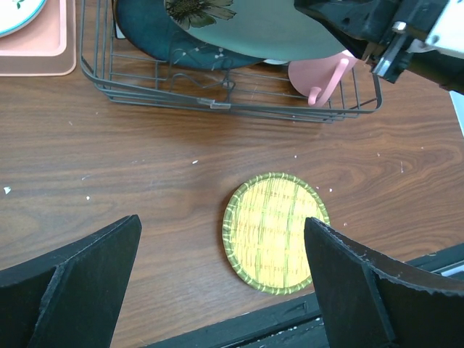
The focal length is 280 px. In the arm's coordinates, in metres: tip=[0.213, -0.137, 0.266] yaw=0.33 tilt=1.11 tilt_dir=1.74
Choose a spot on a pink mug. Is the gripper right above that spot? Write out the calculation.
Pink mug: pixel (326, 73)
Spot straight below the gripper: (169, 237)
Gap right in the picture ≈ 0.210 m
Gap up in the picture ≈ 0.242 m
Picture right, in the arm's axes = (cos(yaw), sin(yaw)) = (cos(0.33), sin(0.33)) = (0.946, 0.324)
Picture up, in the arm's axes = (-sin(yaw), cos(yaw)) = (-0.324, 0.946)
Move = gap right * picture right + gap up * picture up = 0.210 * (0.946, 0.324) + 0.242 * (-0.324, 0.946) = (0.120, 0.297) m
Goal = tip + move = (0.213, -0.137) + (0.120, 0.297) = (0.333, 0.160) m
Distance to move = sqrt(0.120^2 + 0.297^2) = 0.320 m
Lined up (within 0.02 m)? 0.320 >= 0.02, so no
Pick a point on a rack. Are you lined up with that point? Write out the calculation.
Rack: pixel (217, 105)
Spot straight below the gripper: (169, 237)
Gap right in the picture ≈ 0.038 m
Gap up in the picture ≈ 0.155 m
Picture right, in the arm's axes = (cos(yaw), sin(yaw)) = (cos(0.33), sin(0.33)) = (0.946, 0.324)
Picture up, in the arm's axes = (-sin(yaw), cos(yaw)) = (-0.324, 0.946)
Move = gap right * picture right + gap up * picture up = 0.038 * (0.946, 0.324) + 0.155 * (-0.324, 0.946) = (-0.014, 0.159) m
Goal = tip + move = (0.213, -0.137) + (-0.014, 0.159) = (0.199, 0.022) m
Distance to move = sqrt((-0.014)^2 + 0.159^2) = 0.160 m
Lined up (within 0.02 m)? 0.160 >= 0.02, so no
